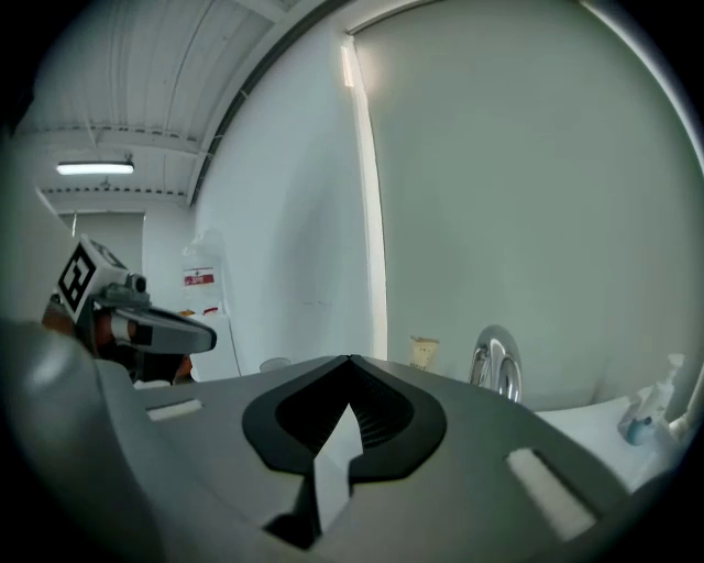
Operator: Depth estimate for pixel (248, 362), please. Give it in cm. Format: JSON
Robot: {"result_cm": 79.6}
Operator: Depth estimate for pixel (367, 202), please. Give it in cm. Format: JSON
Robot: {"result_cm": 45.9}
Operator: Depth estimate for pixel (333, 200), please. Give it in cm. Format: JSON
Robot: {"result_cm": 35.8}
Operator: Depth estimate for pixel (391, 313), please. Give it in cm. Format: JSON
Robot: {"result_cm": 46.2}
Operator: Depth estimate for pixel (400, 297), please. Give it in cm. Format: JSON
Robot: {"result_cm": 44.4}
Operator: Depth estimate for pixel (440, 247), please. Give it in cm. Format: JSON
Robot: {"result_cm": 37.9}
